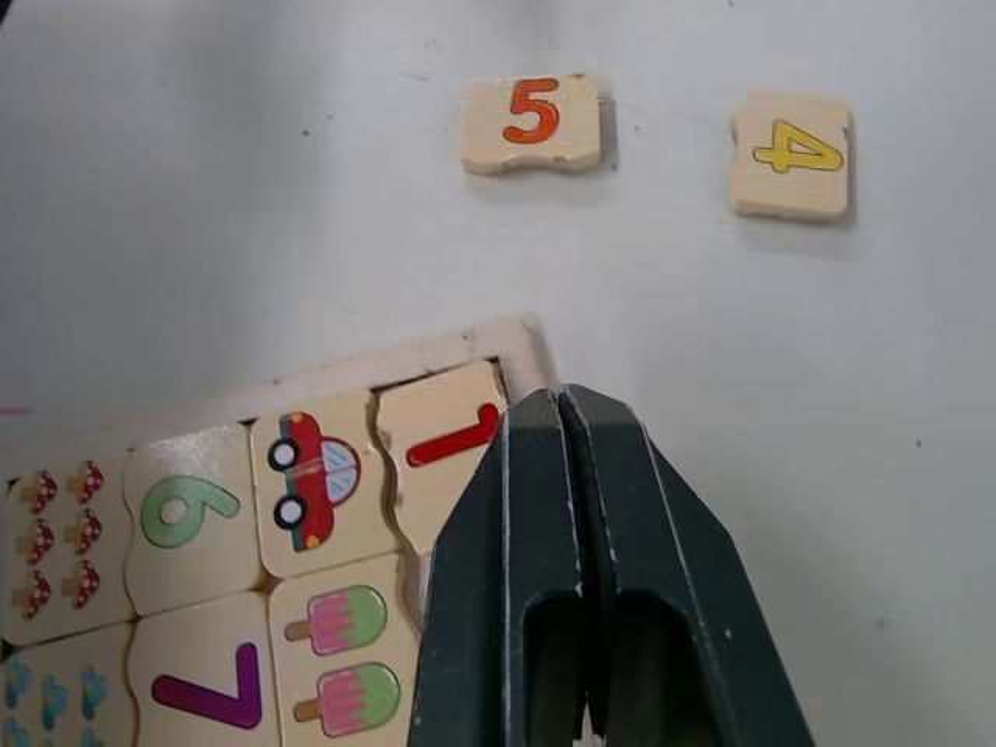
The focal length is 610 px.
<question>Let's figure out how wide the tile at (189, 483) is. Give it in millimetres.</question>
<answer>26mm.</answer>
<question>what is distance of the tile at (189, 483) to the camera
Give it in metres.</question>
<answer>0.132m.</answer>
